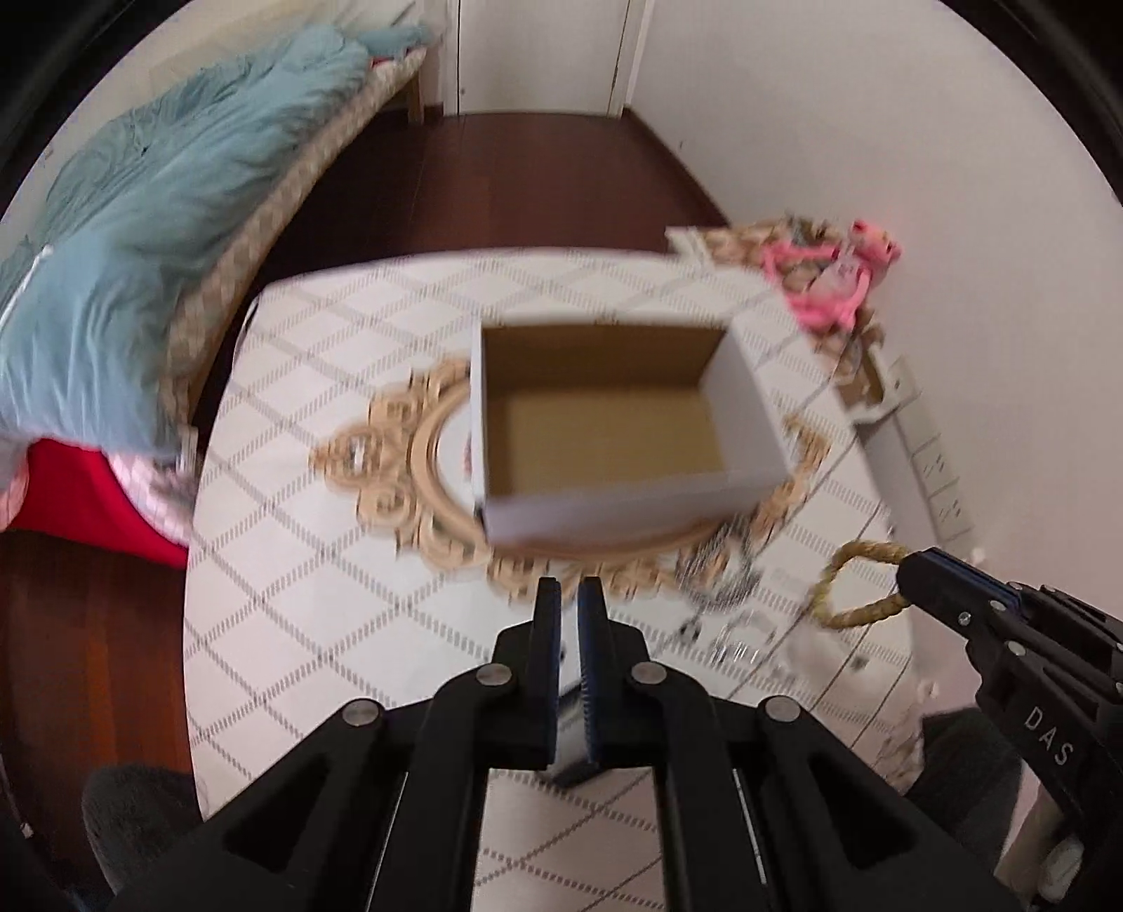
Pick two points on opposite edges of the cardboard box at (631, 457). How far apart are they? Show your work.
Real size ≈ 14.4 cm
Opposite edges: (628, 324), (633, 540)
Size in pixels = √((633 - 628)² + (540 - 324)²) = 216 px
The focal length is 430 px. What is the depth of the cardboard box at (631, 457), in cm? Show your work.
Distance from the camera = focal length × real size / size in pixels = 430 × 14.4 / 216 = 28.7 cm
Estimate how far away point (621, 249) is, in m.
1.129
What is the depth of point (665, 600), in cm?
26.3
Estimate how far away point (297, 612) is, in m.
0.230
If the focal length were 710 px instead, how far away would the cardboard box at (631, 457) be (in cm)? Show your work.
Distance from the camera = focal length × real size / size in pixels = 710 × 14.4 / 216 = 47.3 cm
